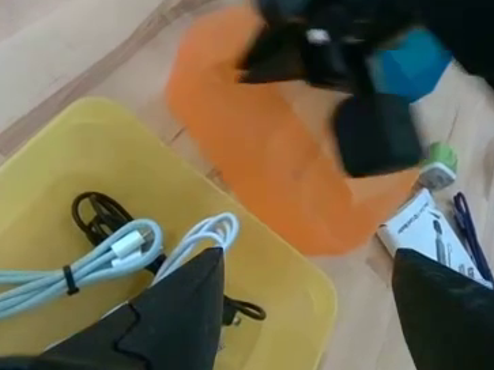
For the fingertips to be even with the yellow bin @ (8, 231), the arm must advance 12.2cm.
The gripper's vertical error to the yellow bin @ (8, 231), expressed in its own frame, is 4.8cm down.
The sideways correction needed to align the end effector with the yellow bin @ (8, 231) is 15.5cm to the left.
